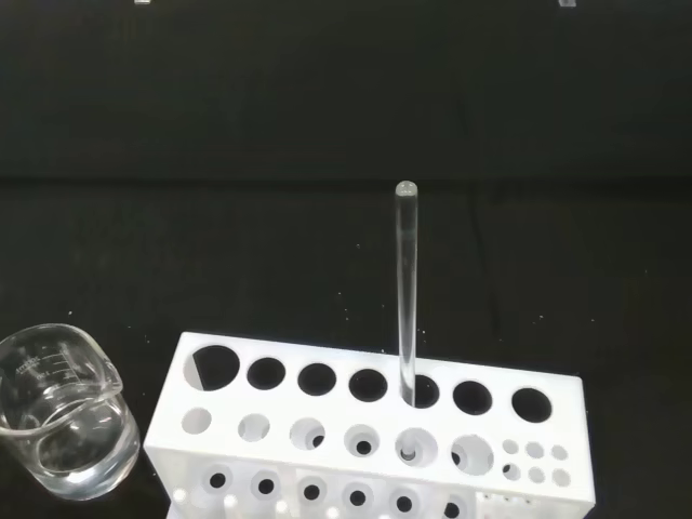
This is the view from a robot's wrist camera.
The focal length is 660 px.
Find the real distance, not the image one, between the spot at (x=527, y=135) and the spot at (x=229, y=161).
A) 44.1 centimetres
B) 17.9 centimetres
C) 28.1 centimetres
C
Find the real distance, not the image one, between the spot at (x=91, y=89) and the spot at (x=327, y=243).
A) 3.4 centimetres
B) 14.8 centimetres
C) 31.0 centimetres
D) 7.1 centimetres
C
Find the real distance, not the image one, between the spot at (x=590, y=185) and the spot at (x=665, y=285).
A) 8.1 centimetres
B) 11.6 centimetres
B
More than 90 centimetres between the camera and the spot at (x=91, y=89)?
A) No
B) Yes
A
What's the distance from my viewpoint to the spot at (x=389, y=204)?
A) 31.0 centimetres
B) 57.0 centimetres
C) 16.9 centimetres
B
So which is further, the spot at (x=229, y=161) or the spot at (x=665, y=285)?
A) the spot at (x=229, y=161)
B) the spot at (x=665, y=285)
A
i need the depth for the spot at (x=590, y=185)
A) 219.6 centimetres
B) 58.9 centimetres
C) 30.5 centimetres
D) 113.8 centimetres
B
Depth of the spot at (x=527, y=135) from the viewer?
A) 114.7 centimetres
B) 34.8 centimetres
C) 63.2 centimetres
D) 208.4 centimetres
C
